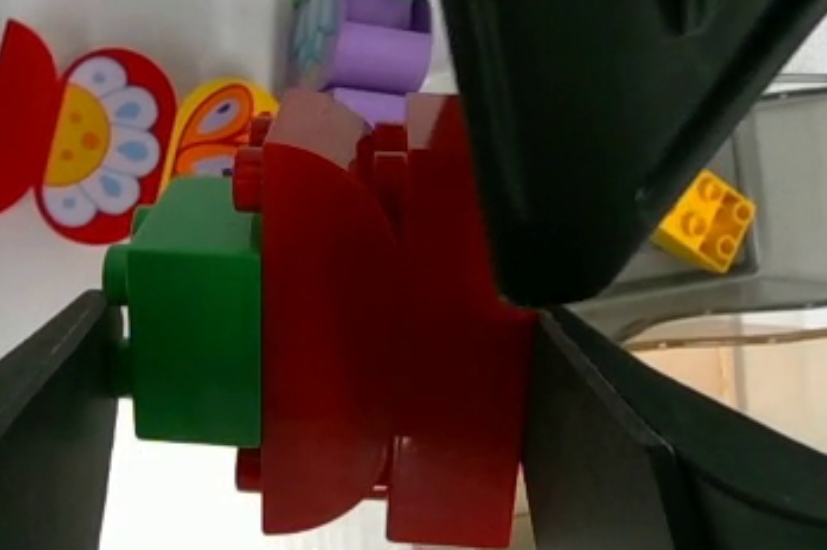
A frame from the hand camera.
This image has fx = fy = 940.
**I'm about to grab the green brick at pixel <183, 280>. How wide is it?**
I'd put it at 0.018 metres.

